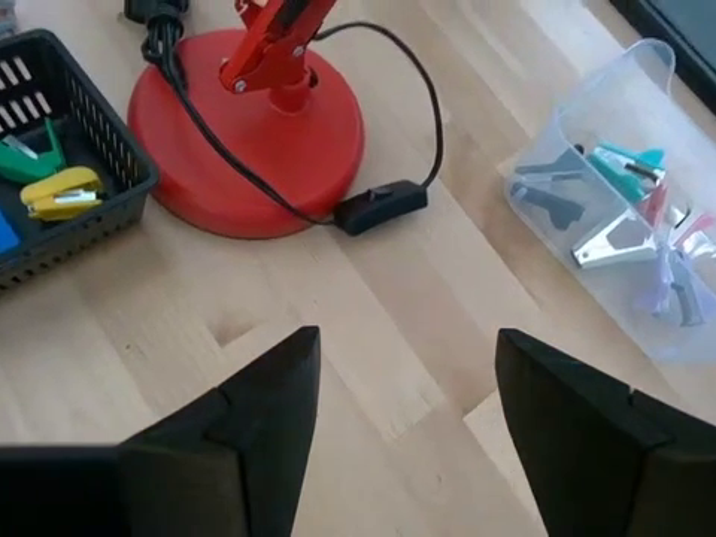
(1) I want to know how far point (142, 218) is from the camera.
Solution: 29.3 cm
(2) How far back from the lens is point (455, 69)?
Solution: 39.1 cm
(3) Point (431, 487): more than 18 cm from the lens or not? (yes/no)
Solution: yes
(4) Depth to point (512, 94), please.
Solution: 39.4 cm
